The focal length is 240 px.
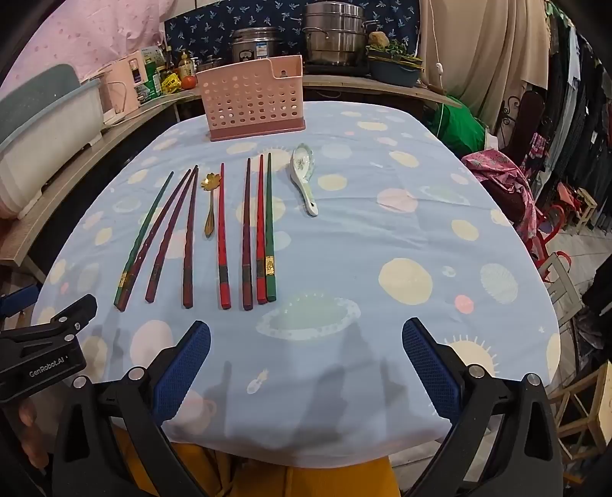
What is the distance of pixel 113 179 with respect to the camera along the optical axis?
0.348 metres

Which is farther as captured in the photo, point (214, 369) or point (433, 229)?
point (433, 229)

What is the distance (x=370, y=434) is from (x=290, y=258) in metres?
0.154

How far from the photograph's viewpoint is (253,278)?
0.193m

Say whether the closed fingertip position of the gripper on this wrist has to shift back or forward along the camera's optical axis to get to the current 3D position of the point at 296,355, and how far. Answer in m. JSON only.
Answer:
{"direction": "forward", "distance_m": 0.023}

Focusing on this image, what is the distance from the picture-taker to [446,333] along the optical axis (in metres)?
0.154

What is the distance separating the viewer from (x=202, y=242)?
222 millimetres

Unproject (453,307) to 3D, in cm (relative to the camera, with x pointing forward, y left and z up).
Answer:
(16.7, -12.1, -4.2)

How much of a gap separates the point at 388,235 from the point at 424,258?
0.041m

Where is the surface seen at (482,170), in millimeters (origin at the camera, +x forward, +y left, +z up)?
(811, -796, 393)

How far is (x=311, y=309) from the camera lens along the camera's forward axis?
0.175 m

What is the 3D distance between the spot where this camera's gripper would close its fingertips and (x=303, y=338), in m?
0.037

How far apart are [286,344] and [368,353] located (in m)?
0.058

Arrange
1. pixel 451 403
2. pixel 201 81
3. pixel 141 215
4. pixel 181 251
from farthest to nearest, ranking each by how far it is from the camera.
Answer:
pixel 201 81
pixel 141 215
pixel 181 251
pixel 451 403

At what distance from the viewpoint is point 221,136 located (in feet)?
1.291

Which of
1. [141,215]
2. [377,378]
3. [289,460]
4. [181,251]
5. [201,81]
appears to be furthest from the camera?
[201,81]

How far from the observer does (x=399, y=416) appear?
120 millimetres

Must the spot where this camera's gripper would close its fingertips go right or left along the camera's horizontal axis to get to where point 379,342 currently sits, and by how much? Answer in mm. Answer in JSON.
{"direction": "right", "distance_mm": 50}

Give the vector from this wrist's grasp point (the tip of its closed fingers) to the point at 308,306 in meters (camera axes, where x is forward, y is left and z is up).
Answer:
(0.047, 0.000, -0.001)

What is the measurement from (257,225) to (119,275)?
0.166m

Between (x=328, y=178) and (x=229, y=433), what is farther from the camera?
(x=328, y=178)

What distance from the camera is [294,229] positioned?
228mm

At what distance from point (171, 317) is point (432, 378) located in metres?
0.189

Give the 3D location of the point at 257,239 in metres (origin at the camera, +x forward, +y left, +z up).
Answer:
(0.218, 0.047, 0.016)

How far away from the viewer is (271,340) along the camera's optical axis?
160mm

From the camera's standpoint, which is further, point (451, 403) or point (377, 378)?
point (377, 378)

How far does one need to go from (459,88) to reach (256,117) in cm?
136.9
